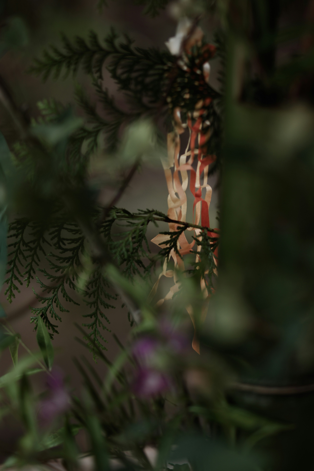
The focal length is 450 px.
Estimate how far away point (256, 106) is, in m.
0.29
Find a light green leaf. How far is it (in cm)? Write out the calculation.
Position in the image: (44, 343)
Endpoints: (38, 315), (51, 369)
Size in the image = √((51 - 38)² + (369 - 315)²) = 56 px
True size ≈ 4.7 cm
Depth = focal length · true size / size in the image = 450 · 4.7 / 56 = 37.8 cm
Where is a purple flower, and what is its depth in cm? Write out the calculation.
Position in the image: (54, 399)
Endpoints: (48, 424), (60, 371)
Size in the image = √((60 - 48)² + (424 - 371)²) = 54 px
True size ≈ 3.9 cm
Depth = focal length · true size / size in the image = 450 · 3.9 / 54 = 32.5 cm
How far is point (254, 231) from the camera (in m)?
0.30
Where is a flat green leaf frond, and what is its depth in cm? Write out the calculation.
Position in the image: (98, 306)
Endpoints: (94, 356), (99, 265)
Size in the image = √((99 - 94)² + (356 - 265)²) = 91 px
True size ≈ 9.7 cm
Depth = focal length · true size / size in the image = 450 · 9.7 / 91 = 48.0 cm
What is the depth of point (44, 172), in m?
0.26
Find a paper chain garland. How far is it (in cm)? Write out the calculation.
Position in the image: (180, 199)
Endpoints: (194, 348), (201, 100)
Size in the image = √((201 - 194)² + (348 - 100)²) = 248 px
True size ≈ 28.0 cm
Depth = focal length · true size / size in the image = 450 · 28.0 / 248 = 50.8 cm
